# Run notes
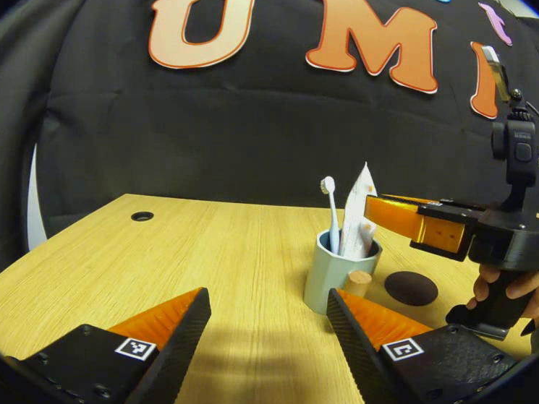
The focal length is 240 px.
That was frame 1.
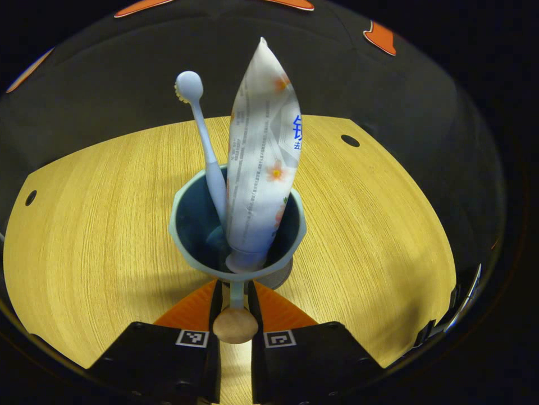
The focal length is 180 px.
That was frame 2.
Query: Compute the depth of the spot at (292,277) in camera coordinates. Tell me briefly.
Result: That's 19.9 cm.
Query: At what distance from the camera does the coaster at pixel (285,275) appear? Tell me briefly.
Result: 19.6 cm.
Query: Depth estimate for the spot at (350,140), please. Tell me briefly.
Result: Estimated at 42.4 cm.
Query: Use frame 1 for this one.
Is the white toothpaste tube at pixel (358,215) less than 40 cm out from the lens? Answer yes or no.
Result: yes
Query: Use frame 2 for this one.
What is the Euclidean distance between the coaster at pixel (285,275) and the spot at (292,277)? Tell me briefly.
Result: I get 1.0 cm.
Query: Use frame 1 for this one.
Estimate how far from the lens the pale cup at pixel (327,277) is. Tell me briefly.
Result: 25.3 cm, roughly.
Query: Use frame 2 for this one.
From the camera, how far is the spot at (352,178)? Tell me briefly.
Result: Estimated at 32.2 cm.
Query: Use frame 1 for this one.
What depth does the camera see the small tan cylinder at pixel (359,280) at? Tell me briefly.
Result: The camera is 20.8 cm from the small tan cylinder at pixel (359,280).
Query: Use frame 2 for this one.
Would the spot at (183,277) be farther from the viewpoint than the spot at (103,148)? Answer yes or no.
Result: no
